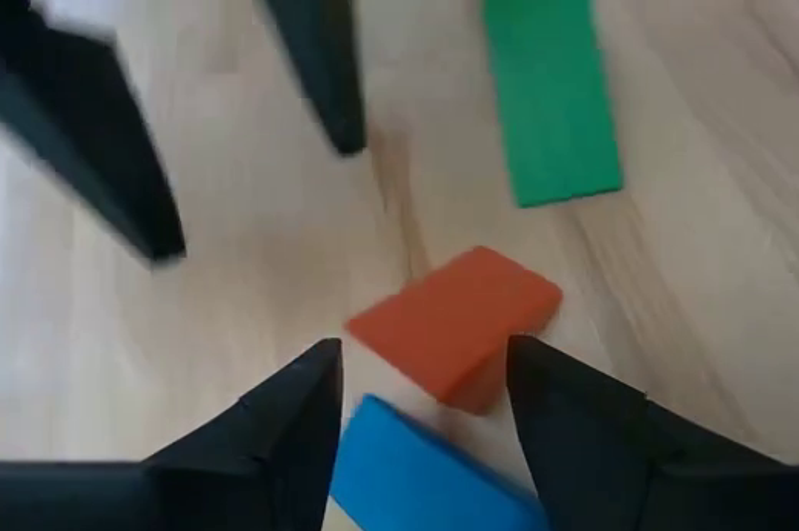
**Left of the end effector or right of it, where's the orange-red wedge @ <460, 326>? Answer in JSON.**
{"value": "right"}

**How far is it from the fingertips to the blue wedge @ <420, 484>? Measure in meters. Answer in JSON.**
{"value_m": 0.029}

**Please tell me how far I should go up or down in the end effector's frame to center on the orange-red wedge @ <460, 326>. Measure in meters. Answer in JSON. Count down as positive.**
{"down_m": -0.002}

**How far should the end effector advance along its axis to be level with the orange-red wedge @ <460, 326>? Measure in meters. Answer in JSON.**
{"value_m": 0.018}

